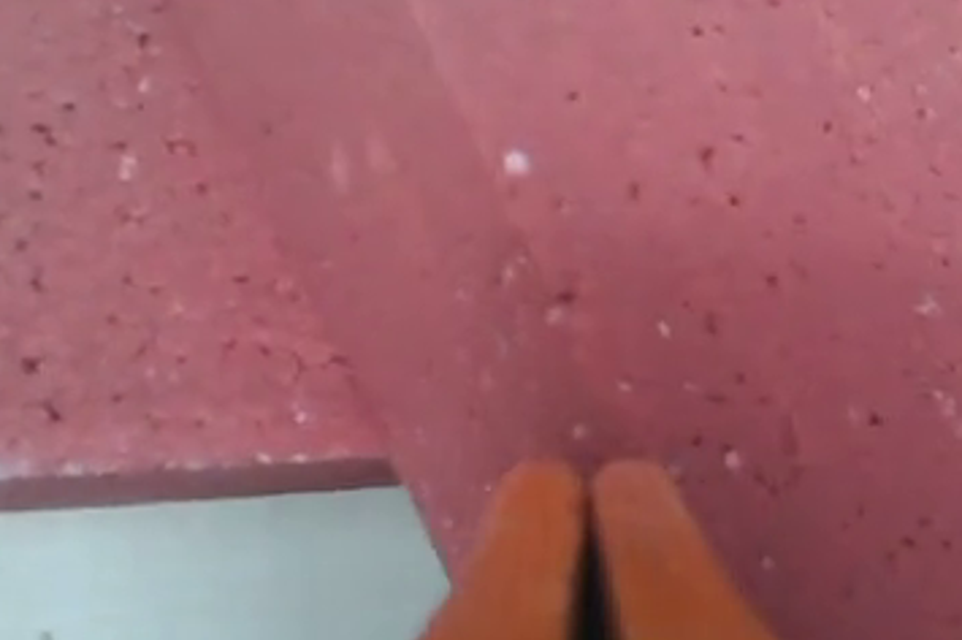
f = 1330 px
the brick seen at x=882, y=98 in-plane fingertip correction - right: 3.6 centimetres / up: 2.8 centimetres
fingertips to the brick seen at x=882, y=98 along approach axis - 5.6 centimetres
